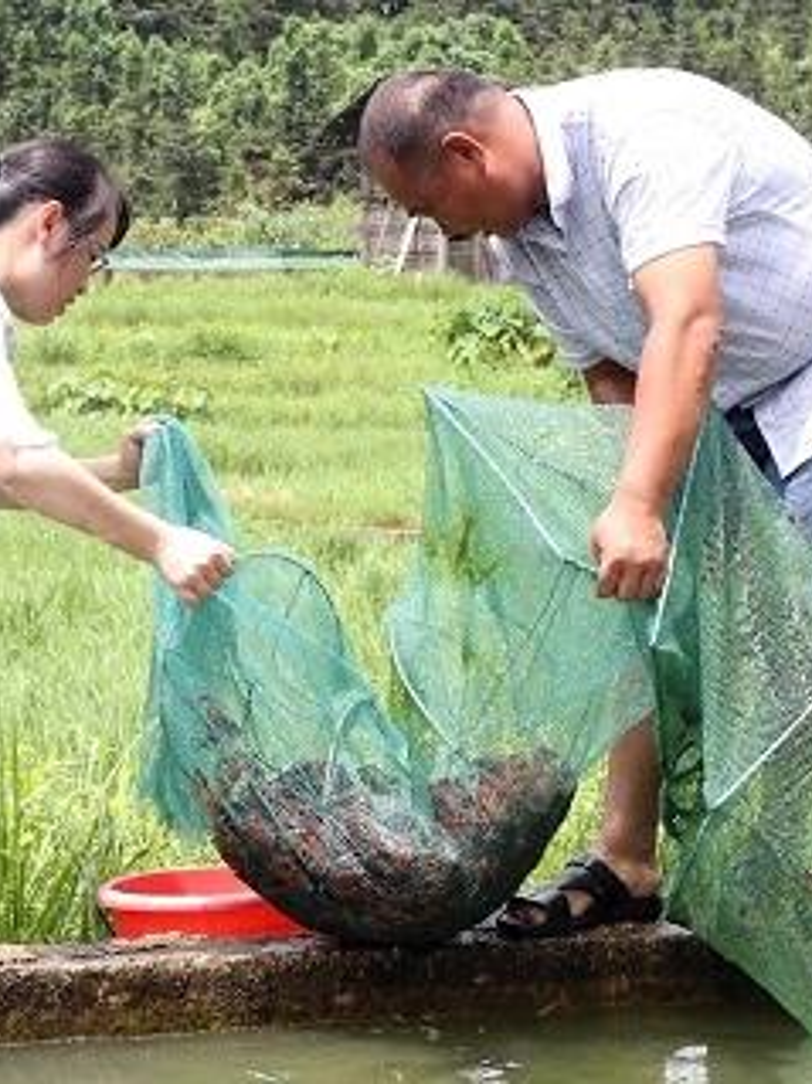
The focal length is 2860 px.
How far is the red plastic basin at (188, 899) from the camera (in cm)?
443.4
